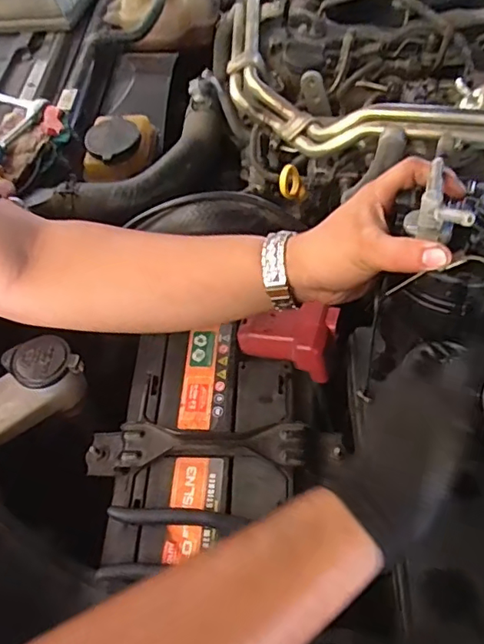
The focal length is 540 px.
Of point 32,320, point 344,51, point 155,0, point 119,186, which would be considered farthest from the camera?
point 155,0

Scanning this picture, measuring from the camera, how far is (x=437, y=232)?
364mm

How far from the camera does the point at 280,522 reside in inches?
11.83

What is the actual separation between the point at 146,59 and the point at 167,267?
558 mm

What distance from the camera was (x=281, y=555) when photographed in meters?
0.288

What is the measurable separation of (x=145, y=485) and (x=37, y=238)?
0.238 m

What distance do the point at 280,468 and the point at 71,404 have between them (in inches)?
8.16

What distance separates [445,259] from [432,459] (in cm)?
12.8

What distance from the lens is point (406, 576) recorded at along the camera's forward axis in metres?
0.406

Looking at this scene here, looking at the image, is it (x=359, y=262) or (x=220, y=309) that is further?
(x=220, y=309)

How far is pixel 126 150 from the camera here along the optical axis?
646 millimetres

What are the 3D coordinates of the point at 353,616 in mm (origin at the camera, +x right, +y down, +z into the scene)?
(89, 235, 437)

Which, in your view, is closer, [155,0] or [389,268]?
[389,268]

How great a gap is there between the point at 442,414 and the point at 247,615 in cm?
15.0

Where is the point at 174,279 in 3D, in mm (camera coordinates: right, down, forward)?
(-55, -35, 441)

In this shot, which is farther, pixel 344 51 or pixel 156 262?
pixel 344 51

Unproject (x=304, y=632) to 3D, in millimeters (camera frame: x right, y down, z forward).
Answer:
(33, 164, 290)

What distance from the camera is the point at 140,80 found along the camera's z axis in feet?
2.625

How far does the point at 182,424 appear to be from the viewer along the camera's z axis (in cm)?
47.3

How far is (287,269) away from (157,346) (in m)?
0.169

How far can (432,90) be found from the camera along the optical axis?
60.0 centimetres

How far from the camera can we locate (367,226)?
384 mm

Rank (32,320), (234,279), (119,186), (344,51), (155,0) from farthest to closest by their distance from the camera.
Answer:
(155,0)
(344,51)
(119,186)
(32,320)
(234,279)
